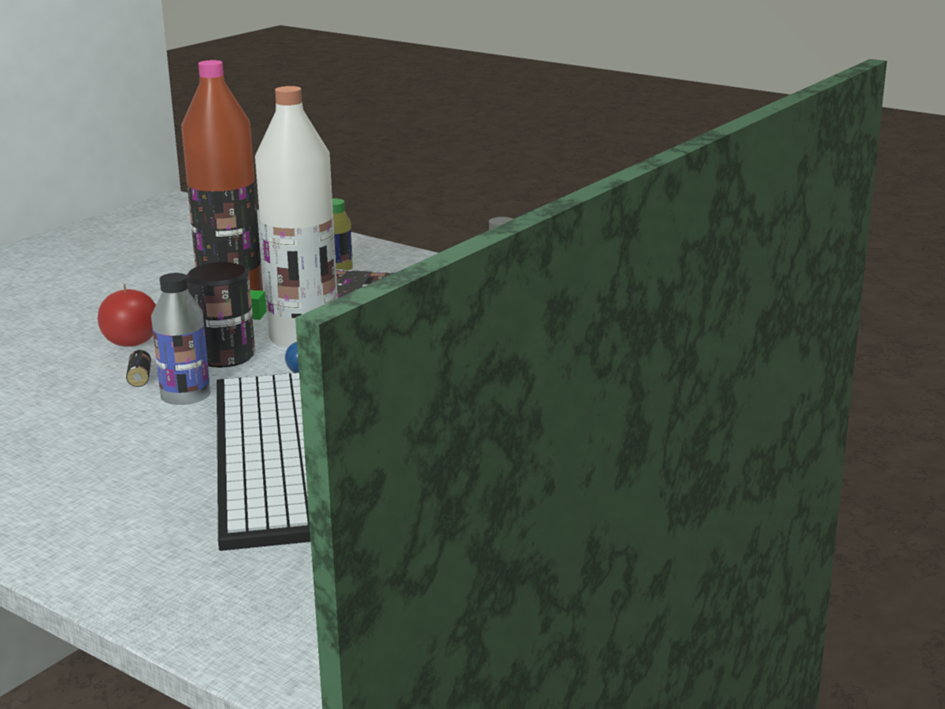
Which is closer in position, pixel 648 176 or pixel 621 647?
pixel 648 176

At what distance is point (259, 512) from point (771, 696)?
763 mm

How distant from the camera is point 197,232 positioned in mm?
1814

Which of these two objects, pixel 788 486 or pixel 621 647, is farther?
pixel 788 486

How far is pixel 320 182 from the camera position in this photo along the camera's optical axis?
5.354 feet

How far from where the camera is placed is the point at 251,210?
5.960ft

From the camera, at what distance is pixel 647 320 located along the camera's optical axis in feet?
3.97

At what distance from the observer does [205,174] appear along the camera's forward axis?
177.1 cm

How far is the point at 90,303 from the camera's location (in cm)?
184.6

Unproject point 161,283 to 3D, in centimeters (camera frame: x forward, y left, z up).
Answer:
(151.8, 34.2, 7.7)

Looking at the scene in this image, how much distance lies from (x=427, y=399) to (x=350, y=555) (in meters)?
0.12

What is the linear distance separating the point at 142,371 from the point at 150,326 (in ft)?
0.36

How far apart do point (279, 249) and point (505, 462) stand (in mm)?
668

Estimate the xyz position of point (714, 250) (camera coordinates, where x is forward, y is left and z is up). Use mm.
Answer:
(1288, -226, 96)

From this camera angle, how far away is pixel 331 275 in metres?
1.69

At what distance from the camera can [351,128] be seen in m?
5.64

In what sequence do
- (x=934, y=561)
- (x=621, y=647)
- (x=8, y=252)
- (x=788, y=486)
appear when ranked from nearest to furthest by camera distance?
(x=621, y=647)
(x=788, y=486)
(x=8, y=252)
(x=934, y=561)
